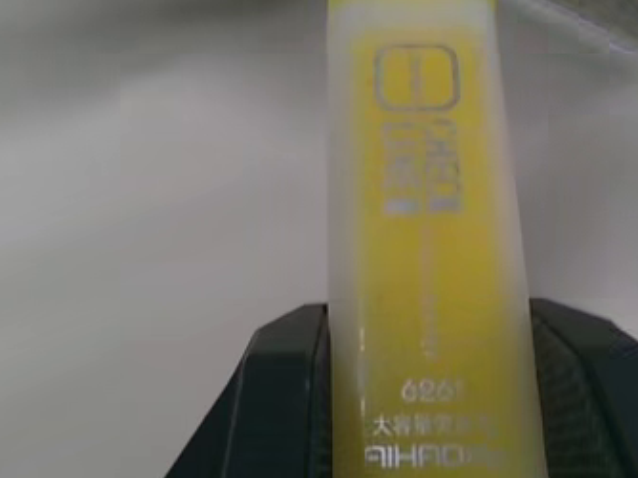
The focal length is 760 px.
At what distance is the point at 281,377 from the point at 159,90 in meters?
0.126

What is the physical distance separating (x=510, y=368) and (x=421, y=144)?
30 mm

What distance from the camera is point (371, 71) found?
0.100 meters

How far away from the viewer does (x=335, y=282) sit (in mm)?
90

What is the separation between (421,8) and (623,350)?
0.055 m

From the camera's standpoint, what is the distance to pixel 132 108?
0.592ft

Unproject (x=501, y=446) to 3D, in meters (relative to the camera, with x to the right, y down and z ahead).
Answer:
(0.019, 0.022, 0.079)

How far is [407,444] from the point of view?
0.080 metres

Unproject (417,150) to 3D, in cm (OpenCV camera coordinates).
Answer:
(1.2, -1.1, 9.5)

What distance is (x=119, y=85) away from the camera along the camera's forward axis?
18.4cm

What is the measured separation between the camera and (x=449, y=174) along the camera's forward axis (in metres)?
0.093

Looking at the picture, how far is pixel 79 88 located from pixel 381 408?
13.0cm

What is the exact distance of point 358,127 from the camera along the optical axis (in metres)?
0.097

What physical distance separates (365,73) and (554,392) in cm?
4.8

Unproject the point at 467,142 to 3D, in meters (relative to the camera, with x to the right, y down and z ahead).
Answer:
(0.019, -0.012, 0.095)

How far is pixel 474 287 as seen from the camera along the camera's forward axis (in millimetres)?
86

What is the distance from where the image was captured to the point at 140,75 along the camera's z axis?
0.186m
